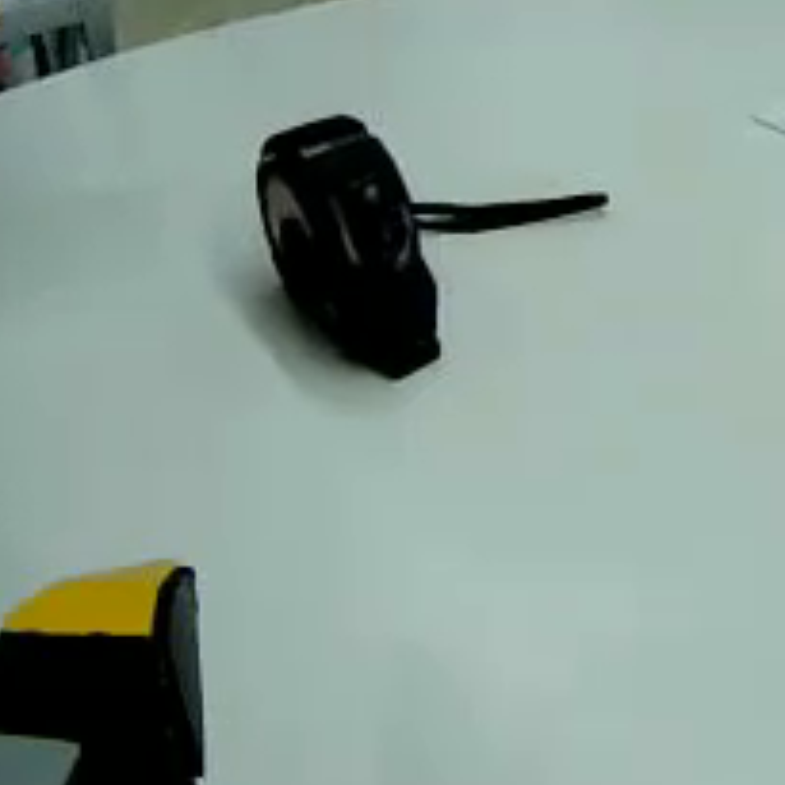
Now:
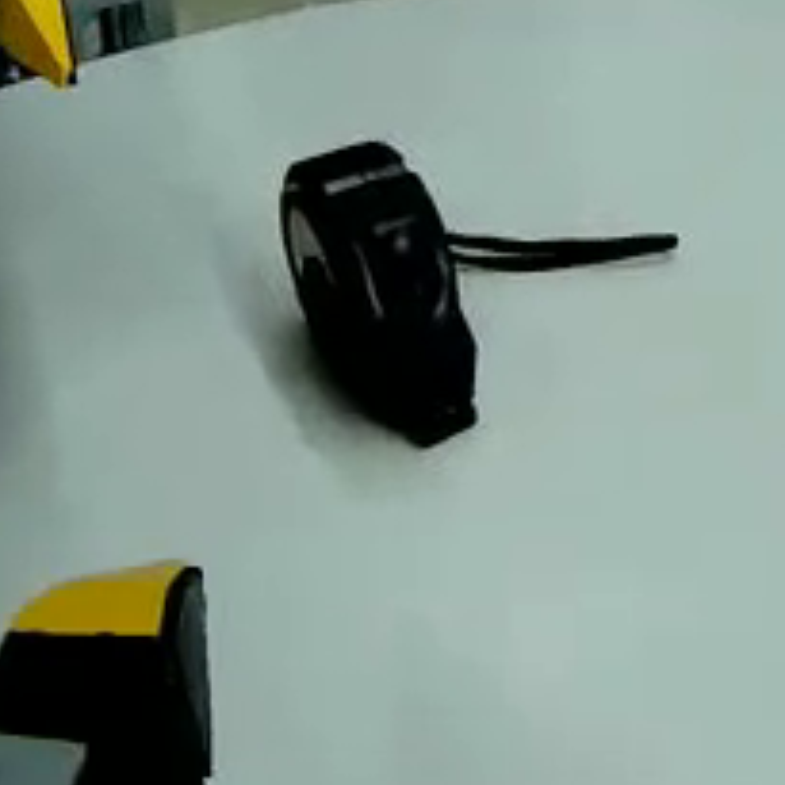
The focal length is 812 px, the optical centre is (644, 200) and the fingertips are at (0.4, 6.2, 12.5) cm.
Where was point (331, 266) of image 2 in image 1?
[308, 221]
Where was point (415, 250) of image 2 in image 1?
[383, 200]
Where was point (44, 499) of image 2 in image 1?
[50, 455]
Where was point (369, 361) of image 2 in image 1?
[342, 307]
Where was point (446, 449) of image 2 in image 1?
[416, 381]
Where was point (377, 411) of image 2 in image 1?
[351, 349]
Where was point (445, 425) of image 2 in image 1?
[415, 358]
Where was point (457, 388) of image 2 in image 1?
[424, 325]
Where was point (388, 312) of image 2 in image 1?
[362, 257]
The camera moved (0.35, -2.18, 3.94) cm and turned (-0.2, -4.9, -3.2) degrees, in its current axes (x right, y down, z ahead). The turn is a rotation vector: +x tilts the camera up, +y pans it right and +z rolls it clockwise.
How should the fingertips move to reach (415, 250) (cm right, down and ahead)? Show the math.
In image 1: (383, 200)
Lens distortion: small
With the camera's turn undone = (383, 200) rotated by (0.2, 4.9, 3.2) degrees = (458, 185)
Parallax in y = 185 - 250 = -65 px
Pixels from centre = 185 - 200 = -15 px
Depth = (focal length * move down - pixels from centre * move ahead) / parallax = (812 * (-2.18) - (-15) * 3.94) / (-65) = (-1770.16 - (-59.1)) / (-65) = -1711.06 / (-65) = 26.3 cm
Right of the camera: about -7.6 cm
Down from the camera: about 1.7 cm
Offset = (right, down, depth) - fingertips = (-7.6, 1.7, 26.3) - (0.4, 6.2, 12.5) = (-8.0, -4.5, 13.8) cm
Between the fingers? no
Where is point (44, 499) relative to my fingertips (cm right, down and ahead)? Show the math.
In image 1: (50, 455)
Lens distortion: too large to triangulate
Depth by eye: about 21.6 cm
Right of the camera: about -21.4 cm
Down from the camera: about 10.6 cm
Offset = (right, down, depth) - fingertips = (-21.4, 10.6, 21.6) - (0.4, 6.2, 12.5) = (-21.8, 4.4, 9.1) cm
Between the fingers? no
